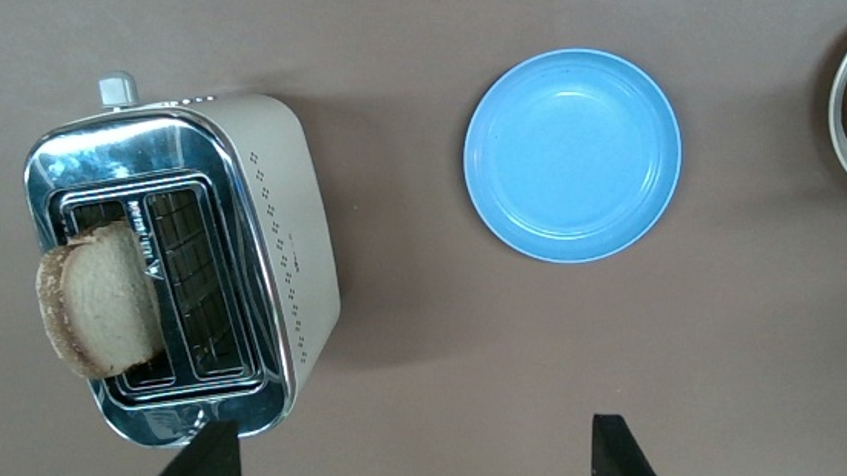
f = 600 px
> If the gripper must move away from the toaster, should it shift left or right in this view?
Right.
> If this photo were rotated 180 degrees, would the toaster end up right of centre?
Yes.
